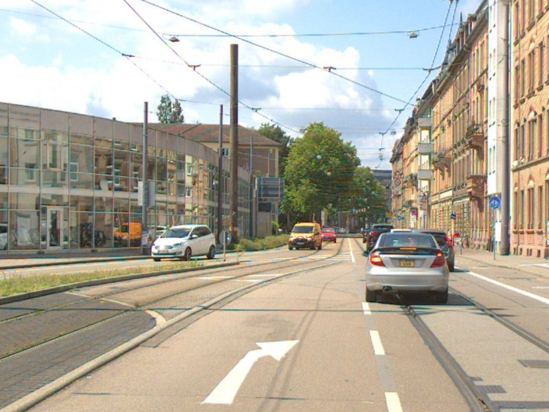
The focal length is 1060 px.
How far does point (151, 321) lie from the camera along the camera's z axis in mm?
17538

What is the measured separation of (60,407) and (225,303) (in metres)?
12.4

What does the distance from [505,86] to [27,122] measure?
25.2 meters

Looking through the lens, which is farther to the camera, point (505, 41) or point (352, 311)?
point (505, 41)

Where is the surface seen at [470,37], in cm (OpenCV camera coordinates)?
(1424, -1167, 7691)

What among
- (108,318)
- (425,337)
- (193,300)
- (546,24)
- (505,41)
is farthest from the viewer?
(505,41)

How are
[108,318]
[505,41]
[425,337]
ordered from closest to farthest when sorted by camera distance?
[425,337], [108,318], [505,41]

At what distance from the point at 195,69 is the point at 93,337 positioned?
1482 cm

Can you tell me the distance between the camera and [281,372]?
11.5 meters

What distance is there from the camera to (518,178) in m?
57.8

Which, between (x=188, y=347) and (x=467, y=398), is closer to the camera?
(x=467, y=398)

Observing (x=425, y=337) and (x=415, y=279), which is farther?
(x=415, y=279)

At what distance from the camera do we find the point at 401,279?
819 inches

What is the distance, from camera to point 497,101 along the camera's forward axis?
61751 mm

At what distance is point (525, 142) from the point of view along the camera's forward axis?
55102 mm

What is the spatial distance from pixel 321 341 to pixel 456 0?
311 inches

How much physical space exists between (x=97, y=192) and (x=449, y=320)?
4316 cm

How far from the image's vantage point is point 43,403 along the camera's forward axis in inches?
354

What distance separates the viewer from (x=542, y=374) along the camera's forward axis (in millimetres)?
11500

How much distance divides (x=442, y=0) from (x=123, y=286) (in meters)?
12.4

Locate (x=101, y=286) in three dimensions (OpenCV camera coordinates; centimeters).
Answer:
(-436, 194, 2703)

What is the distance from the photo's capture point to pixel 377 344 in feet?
47.6

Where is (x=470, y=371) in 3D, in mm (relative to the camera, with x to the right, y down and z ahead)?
(2184, 1757, 11759)
